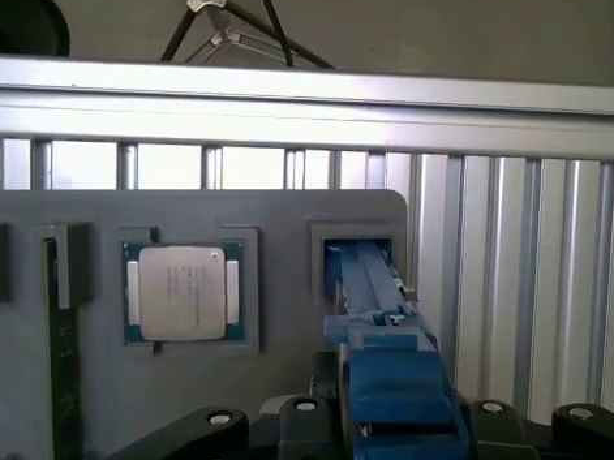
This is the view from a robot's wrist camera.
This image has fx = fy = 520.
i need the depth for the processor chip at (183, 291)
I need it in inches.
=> Roughly 9.2in.
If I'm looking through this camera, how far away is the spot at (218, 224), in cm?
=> Roughly 23.9cm.
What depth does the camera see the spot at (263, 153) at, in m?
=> Roughly 0.253m.
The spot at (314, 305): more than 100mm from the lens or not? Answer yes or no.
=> Yes.
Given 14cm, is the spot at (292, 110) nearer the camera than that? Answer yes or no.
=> No.
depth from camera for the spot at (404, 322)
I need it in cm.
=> Roughly 14.1cm.
